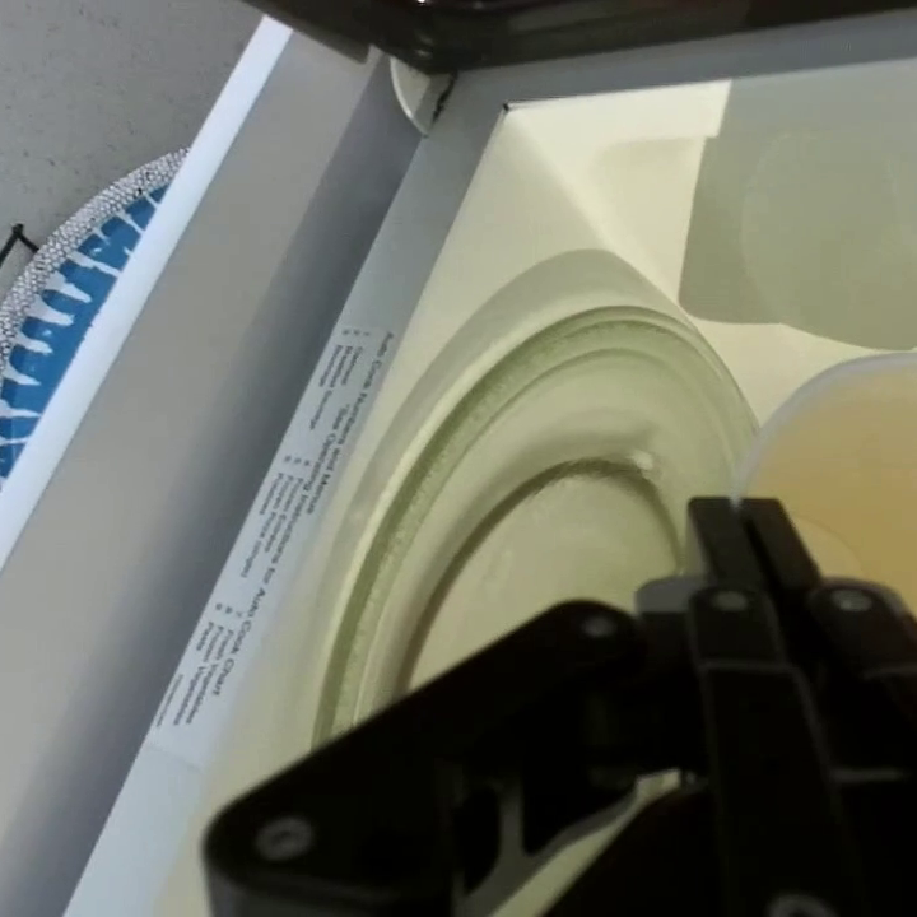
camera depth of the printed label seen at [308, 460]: 25 cm
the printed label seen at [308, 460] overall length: 12 cm
